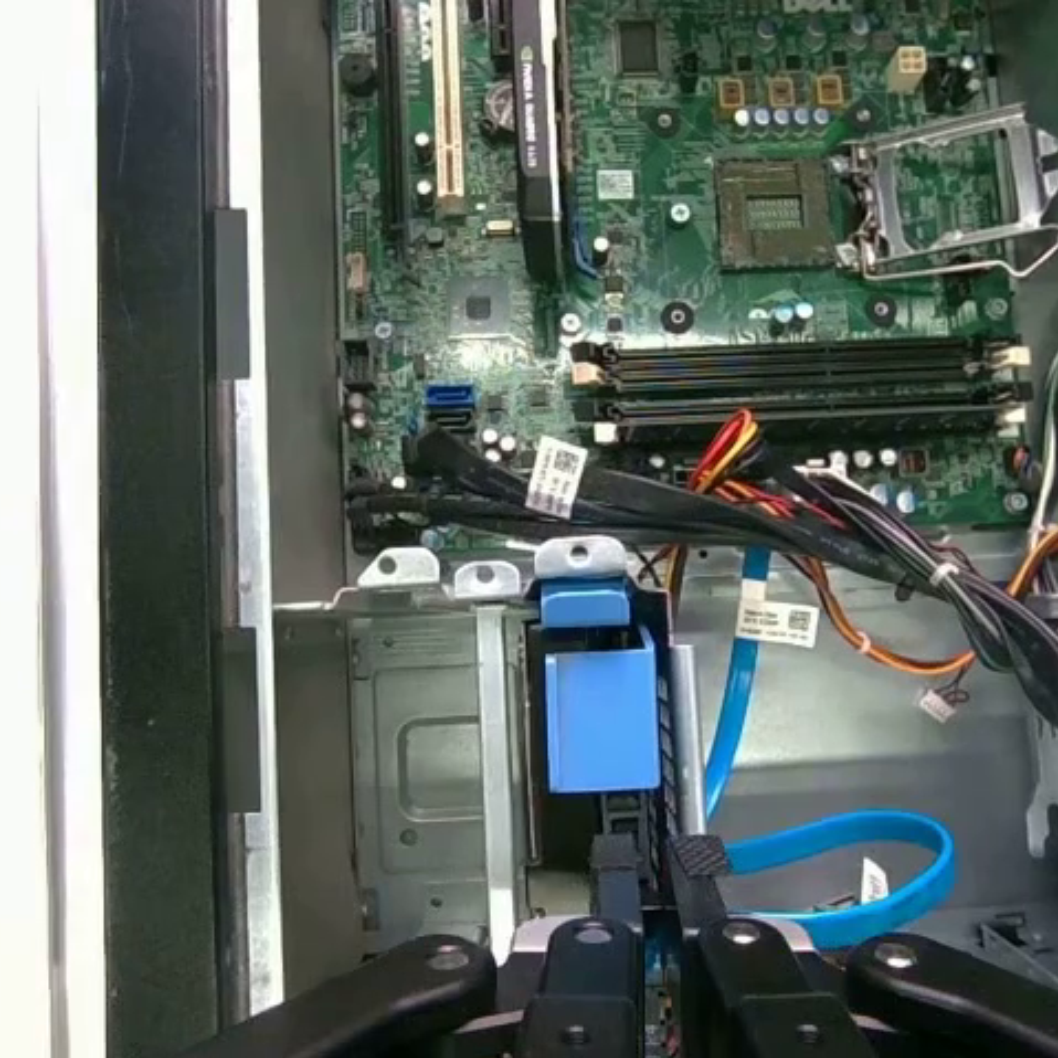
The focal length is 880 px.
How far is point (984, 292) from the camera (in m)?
0.321
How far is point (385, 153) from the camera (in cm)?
31.2
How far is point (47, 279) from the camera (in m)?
0.154
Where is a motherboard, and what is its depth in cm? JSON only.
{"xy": [612, 204], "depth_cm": 32.0}
